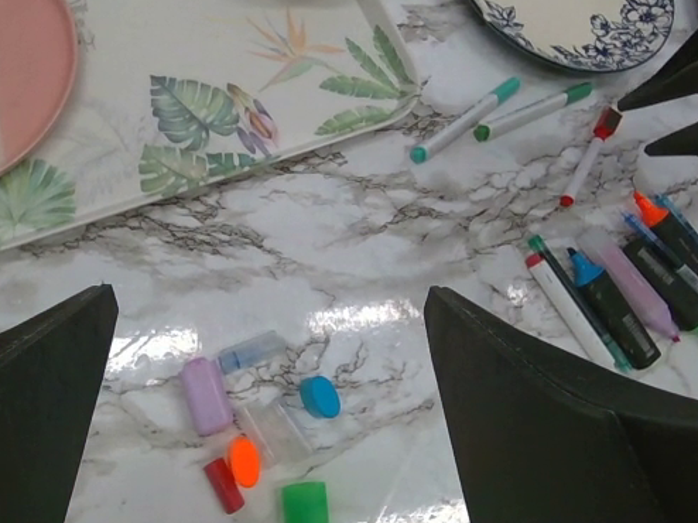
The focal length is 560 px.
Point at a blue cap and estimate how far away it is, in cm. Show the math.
Pixel: (320, 395)
Opposite edges: (316, 376), (324, 418)
Apparent size = √((324 - 316)² + (418 - 376)²) = 43 px
Physical size ≈ 2.4 cm
Distance = focal length × physical size / apparent size = 560 × 2.4 / 43 = 31.3 cm
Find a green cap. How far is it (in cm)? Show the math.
Pixel: (307, 518)
Opposite edges: (284, 515), (326, 510)
Apparent size = √((326 - 284)² + (515 - 510)²) = 42 px
Physical size ≈ 2.5 cm
Distance = focal length × physical size / apparent size = 560 × 2.5 / 42 = 33.3 cm
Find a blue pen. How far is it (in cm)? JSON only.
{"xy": [633, 221], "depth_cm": 42.9}
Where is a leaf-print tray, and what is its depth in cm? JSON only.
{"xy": [225, 67], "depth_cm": 41.1}
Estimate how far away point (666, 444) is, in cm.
5.4
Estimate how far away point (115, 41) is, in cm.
39.9
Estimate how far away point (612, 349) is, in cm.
39.7
